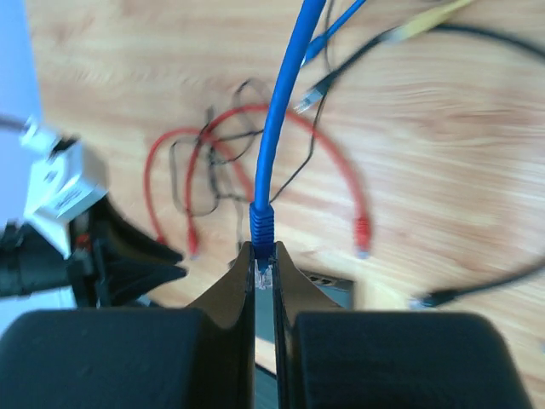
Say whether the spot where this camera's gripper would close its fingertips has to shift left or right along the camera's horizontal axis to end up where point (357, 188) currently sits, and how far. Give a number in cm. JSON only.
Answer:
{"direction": "right", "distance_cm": 8.8}

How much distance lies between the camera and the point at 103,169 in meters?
0.24

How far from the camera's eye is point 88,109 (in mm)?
549

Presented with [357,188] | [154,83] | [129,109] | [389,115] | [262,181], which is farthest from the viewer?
[129,109]

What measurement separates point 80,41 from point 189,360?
0.62 metres

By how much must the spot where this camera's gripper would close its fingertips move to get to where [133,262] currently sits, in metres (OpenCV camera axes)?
(-0.118, 0.032, 0.139)

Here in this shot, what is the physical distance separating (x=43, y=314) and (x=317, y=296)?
64mm

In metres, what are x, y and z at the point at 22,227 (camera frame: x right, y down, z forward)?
(-0.199, 0.019, 0.263)

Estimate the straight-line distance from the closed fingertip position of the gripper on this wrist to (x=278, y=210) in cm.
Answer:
23.7

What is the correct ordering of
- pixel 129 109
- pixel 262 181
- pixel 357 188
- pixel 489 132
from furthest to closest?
pixel 129 109 → pixel 357 188 → pixel 489 132 → pixel 262 181

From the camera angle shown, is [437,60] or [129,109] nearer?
[437,60]

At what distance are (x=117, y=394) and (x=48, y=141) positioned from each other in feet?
0.86

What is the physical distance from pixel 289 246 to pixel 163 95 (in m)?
0.26

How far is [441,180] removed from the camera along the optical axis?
281 millimetres

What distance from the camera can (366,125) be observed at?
0.997ft

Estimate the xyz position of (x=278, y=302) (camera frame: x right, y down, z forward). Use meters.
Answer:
(0.003, 0.026, 0.086)

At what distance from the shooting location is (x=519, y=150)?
0.25 m

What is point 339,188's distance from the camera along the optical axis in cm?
33.6

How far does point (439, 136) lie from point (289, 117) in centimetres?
14.6

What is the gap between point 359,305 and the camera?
35.9 centimetres

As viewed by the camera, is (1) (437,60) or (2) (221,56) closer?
(1) (437,60)

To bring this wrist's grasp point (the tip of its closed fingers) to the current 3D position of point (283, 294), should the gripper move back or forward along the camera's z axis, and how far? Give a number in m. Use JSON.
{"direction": "back", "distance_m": 0.063}

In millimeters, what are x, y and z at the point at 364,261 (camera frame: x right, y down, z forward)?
(100, 60, 342)

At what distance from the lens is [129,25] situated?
443 mm

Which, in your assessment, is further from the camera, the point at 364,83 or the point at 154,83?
the point at 154,83

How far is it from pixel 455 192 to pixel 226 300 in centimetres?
26.0

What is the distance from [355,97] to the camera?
0.994 feet
